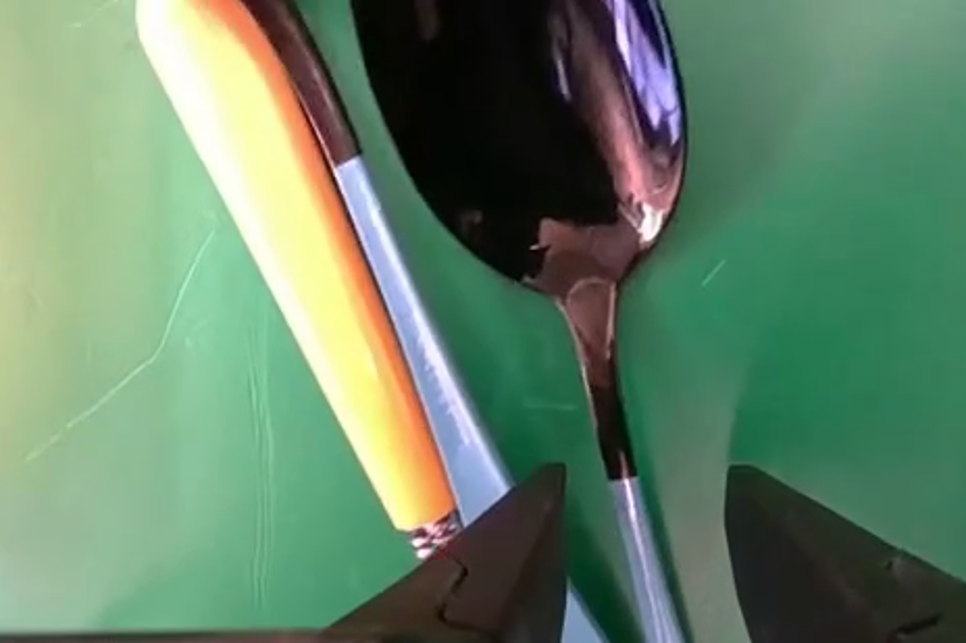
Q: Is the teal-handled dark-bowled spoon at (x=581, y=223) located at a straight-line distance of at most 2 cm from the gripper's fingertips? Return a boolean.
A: False
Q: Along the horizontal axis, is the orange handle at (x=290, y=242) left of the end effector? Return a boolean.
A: True
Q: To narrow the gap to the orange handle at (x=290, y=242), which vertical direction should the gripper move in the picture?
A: Up
